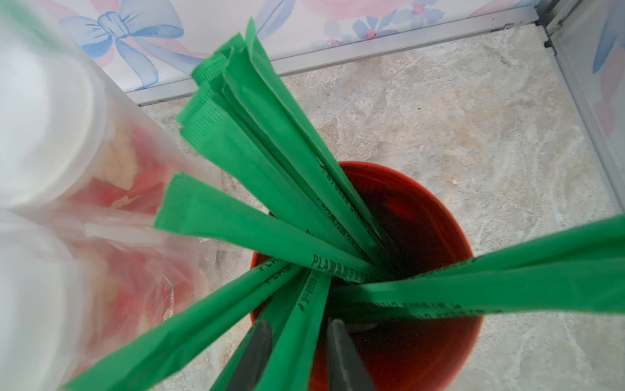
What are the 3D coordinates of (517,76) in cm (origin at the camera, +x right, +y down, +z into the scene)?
(22.0, -12.0, 29.3)

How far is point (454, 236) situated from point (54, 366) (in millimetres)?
186

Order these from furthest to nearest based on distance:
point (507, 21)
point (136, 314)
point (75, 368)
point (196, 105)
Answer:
point (507, 21)
point (136, 314)
point (75, 368)
point (196, 105)

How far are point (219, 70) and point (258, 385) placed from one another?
87mm

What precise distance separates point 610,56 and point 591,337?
0.270 meters

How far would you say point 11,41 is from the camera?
5.08 inches

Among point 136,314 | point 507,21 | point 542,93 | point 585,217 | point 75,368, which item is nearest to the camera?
point 75,368

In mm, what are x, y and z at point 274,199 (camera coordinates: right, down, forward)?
(-16, 1, 107)

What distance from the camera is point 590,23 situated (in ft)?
1.014

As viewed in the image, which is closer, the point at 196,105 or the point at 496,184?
the point at 196,105

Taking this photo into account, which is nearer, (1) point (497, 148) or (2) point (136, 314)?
(2) point (136, 314)

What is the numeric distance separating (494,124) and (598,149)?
137 mm

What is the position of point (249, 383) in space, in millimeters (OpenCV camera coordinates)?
(-16, 43, 69)

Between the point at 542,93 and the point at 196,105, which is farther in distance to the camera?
the point at 542,93

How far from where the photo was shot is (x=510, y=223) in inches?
10.41

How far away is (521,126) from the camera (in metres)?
0.282

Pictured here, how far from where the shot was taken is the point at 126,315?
0.524 ft

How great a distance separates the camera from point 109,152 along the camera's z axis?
0.159m

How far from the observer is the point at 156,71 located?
35.0 centimetres

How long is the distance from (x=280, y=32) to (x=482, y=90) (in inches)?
9.33

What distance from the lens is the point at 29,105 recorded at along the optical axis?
130 mm

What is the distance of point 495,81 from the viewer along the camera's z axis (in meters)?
0.295

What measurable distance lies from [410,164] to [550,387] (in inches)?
8.10
